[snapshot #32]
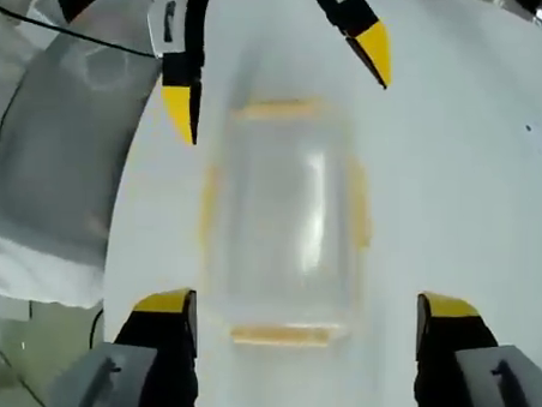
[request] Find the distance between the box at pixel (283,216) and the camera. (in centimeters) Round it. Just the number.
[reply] 24
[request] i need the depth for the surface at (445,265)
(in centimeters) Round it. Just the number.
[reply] 20
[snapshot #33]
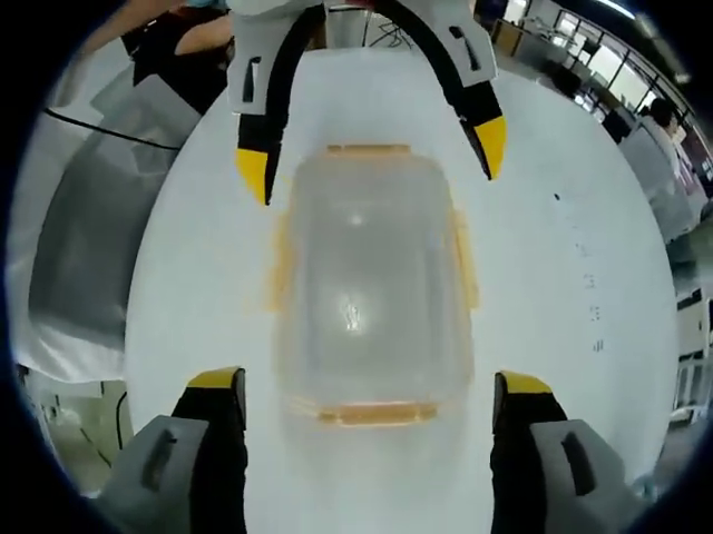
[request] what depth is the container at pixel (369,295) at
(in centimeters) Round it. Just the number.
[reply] 20
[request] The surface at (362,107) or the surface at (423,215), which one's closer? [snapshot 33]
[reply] surface at (423,215)
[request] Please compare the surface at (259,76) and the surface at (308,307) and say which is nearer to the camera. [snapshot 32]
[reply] surface at (308,307)
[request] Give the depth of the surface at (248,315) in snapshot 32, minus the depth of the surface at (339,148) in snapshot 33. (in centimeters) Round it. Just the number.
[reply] -4
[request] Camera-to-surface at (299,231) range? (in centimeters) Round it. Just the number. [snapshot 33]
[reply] 22
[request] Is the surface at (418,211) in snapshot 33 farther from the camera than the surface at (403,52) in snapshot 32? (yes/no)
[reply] No
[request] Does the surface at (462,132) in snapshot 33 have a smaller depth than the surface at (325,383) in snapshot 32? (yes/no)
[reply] No
